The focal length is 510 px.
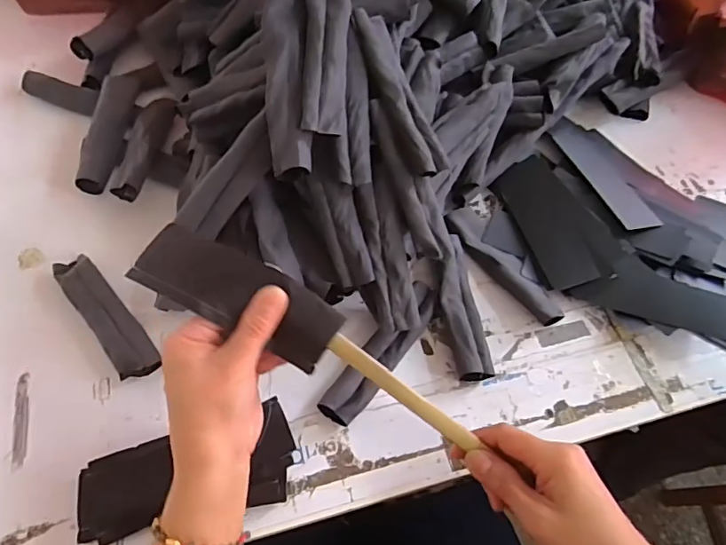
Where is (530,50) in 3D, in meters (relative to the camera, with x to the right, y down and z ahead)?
(0.187, -0.249, 0.575)

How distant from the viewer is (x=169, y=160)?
562 mm

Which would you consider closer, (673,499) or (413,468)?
(413,468)

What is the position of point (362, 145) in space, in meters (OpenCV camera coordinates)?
(0.000, -0.108, 0.434)

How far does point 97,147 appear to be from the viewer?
0.542m

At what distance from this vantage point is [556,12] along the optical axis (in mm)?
642

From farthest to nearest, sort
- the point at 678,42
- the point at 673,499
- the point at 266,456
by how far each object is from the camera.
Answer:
the point at 673,499
the point at 678,42
the point at 266,456

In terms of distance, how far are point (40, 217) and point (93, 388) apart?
0.674 feet

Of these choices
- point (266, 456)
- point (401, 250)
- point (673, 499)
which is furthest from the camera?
point (673, 499)

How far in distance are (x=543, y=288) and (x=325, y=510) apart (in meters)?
0.283

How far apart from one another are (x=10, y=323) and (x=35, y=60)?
1.227ft

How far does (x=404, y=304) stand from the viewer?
446 millimetres

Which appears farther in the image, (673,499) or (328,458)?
(673,499)

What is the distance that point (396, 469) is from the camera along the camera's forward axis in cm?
42.1

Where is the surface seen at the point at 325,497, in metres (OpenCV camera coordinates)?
(-0.030, 0.178, 0.406)

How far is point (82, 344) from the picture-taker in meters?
0.461

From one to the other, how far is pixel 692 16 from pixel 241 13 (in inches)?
21.78

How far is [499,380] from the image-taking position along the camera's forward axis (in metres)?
0.461

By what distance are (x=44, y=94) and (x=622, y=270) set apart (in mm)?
665

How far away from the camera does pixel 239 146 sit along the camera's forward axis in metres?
0.439

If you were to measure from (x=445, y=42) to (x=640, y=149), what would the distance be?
10.60 inches

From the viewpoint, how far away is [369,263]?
0.442 m

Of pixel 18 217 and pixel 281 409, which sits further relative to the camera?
pixel 18 217
